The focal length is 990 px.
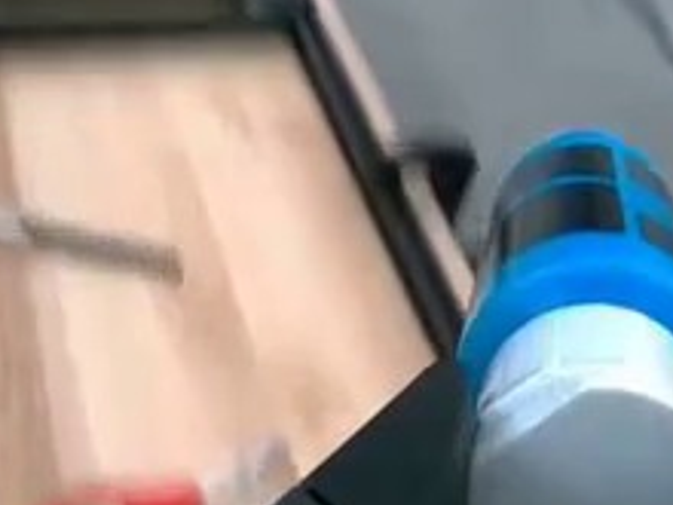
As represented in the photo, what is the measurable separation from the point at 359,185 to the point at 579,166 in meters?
0.493

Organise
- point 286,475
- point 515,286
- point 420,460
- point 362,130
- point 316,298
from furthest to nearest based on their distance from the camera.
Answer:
point 362,130 → point 316,298 → point 286,475 → point 515,286 → point 420,460

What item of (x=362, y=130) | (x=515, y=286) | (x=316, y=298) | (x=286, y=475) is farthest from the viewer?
(x=362, y=130)

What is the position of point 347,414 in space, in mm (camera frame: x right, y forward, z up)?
(7, 527, -85)

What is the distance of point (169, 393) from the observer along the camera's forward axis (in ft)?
1.699

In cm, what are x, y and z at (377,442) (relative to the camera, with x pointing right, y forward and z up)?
(0.4, 8.5, -1.6)

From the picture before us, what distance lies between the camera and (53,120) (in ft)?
2.047

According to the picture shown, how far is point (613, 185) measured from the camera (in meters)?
0.136

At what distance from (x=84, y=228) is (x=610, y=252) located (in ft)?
1.615

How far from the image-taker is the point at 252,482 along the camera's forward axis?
0.493 meters

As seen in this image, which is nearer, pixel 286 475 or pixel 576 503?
pixel 576 503

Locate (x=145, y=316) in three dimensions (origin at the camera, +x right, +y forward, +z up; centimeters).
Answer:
(-9.7, 54.4, -3.4)

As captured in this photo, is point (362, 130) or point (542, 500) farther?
point (362, 130)

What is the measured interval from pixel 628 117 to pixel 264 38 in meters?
1.651

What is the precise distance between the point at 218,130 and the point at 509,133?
58.78 inches

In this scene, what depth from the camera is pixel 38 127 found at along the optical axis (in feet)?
2.028

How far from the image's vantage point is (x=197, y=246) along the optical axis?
580mm

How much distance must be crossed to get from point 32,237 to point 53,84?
12.5 cm

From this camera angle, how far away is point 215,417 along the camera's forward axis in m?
0.513

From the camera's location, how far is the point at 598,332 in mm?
99

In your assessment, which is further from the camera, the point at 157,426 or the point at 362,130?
the point at 362,130

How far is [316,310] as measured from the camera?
0.566 metres

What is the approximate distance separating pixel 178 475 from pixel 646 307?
410 millimetres
